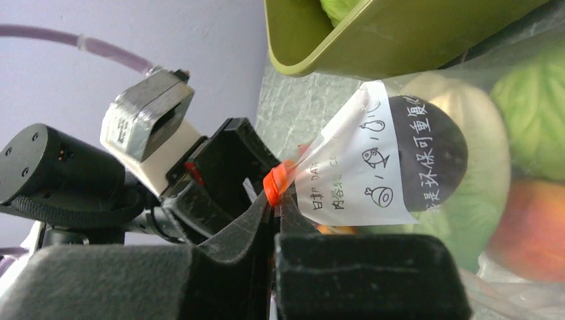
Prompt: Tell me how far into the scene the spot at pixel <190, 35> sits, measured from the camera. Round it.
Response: 65 cm.

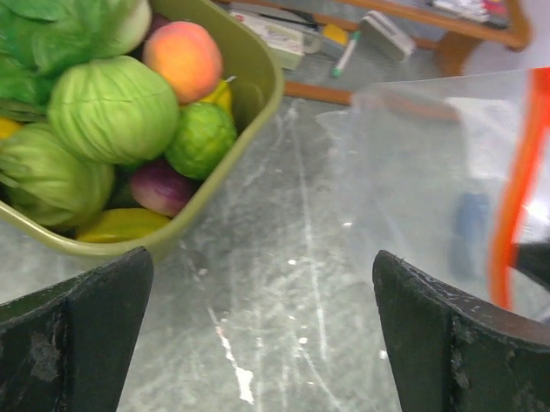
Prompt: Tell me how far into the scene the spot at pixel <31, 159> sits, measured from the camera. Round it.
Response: 30 cm.

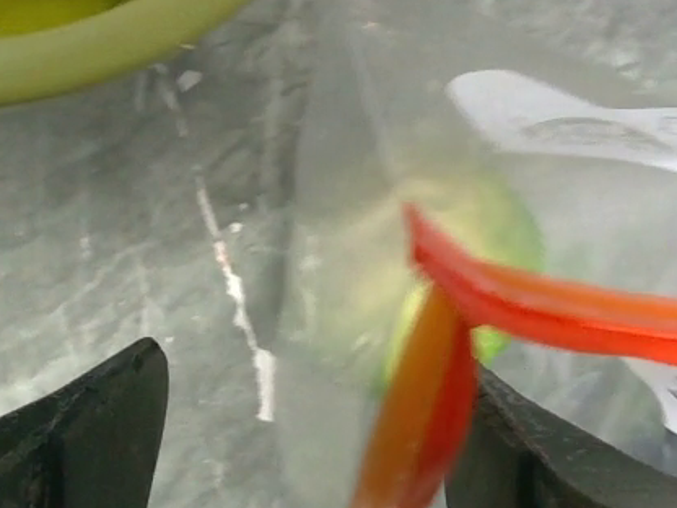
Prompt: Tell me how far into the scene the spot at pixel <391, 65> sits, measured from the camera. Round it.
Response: 31 cm.

